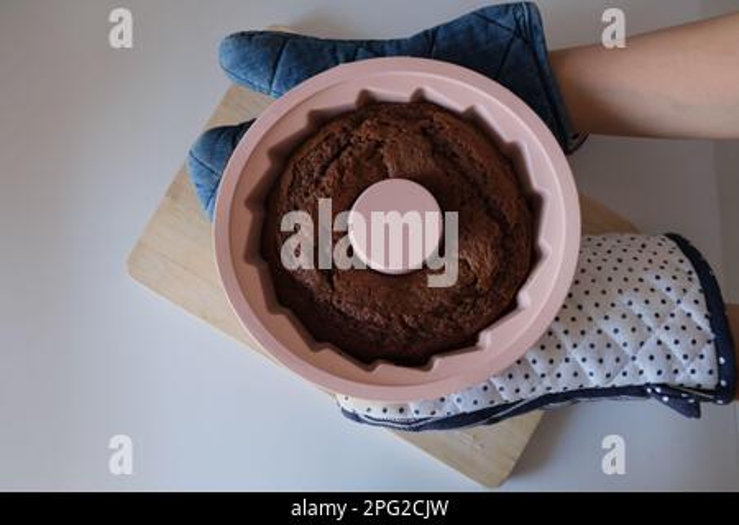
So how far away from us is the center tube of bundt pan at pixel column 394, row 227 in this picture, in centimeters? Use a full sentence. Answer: The distance between the lens and the center tube of bundt pan at pixel column 394, row 227 is 72.8 cm.
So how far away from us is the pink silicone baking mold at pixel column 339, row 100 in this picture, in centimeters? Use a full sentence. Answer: The distance between the lens and the pink silicone baking mold at pixel column 339, row 100 is 77.3 cm.
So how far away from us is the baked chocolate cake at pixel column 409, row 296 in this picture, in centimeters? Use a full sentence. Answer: The distance between the lens and the baked chocolate cake at pixel column 409, row 296 is 74.4 cm.
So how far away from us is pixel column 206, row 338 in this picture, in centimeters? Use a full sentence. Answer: The distance between the lens and pixel column 206, row 338 is 106.8 cm.
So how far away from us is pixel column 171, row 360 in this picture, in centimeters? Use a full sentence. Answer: The distance between the lens and pixel column 171, row 360 is 107.0 cm.
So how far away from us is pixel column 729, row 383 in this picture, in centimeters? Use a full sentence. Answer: The distance between the lens and pixel column 729, row 383 is 86.9 cm.
